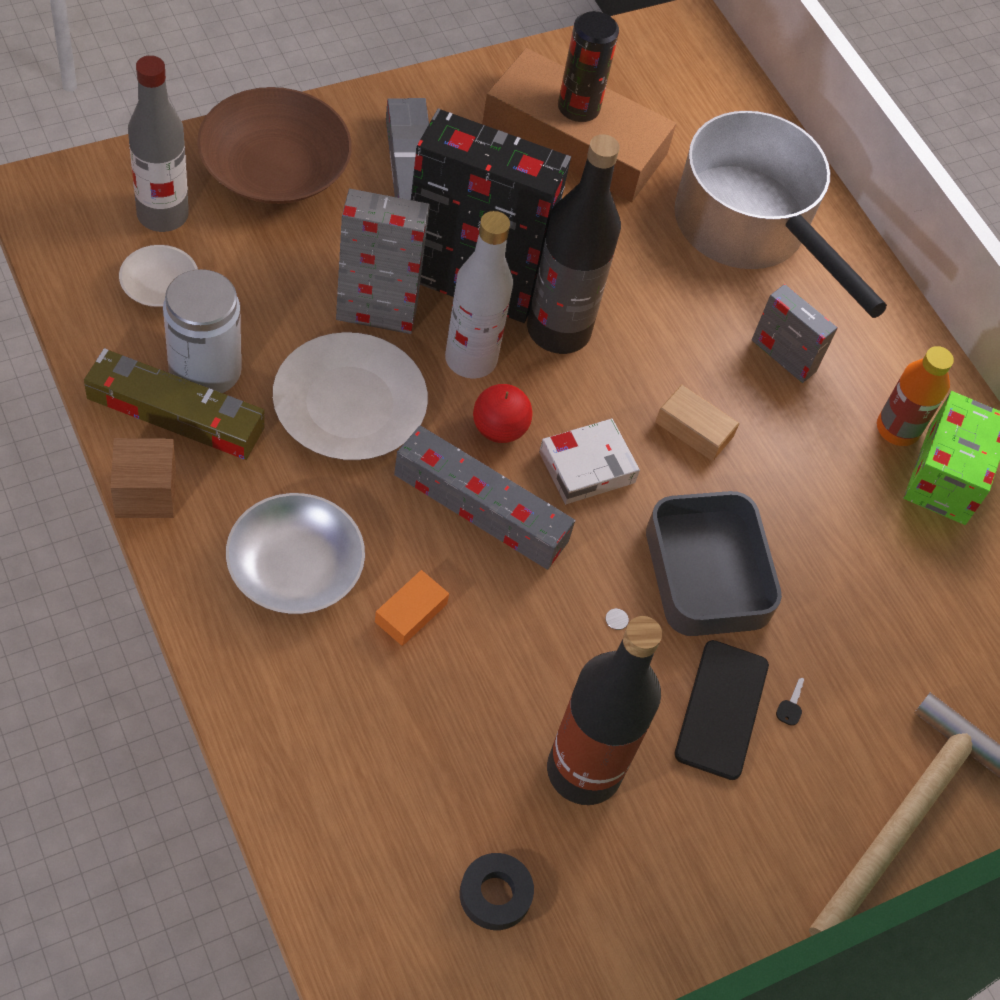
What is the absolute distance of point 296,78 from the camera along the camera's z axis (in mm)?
3309

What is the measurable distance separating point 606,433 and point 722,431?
0.428 ft

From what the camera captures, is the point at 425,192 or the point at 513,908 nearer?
the point at 513,908

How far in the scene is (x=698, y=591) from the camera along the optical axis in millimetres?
1726

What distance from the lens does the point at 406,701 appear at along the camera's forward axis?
1623mm

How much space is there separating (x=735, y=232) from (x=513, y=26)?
5.610 ft

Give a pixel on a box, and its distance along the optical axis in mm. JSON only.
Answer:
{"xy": [380, 260], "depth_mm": 1756}

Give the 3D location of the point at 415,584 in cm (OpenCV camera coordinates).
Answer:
(-8.6, 8.6, 166.6)

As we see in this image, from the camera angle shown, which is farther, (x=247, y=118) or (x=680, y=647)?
(x=247, y=118)

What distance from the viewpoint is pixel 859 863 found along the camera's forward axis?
1.572 metres

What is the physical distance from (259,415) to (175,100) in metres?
1.707

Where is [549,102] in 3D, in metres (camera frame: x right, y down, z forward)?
(0.061, -0.486, 1.996)

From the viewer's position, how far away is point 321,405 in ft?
5.870

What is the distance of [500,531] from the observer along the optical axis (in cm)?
171.7

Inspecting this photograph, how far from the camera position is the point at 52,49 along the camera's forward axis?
128.72 inches

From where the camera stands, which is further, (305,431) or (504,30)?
(504,30)

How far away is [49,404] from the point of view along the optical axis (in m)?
2.837

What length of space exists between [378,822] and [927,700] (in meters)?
0.572

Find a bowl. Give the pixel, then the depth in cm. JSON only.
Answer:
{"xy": [274, 144], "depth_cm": 197.7}
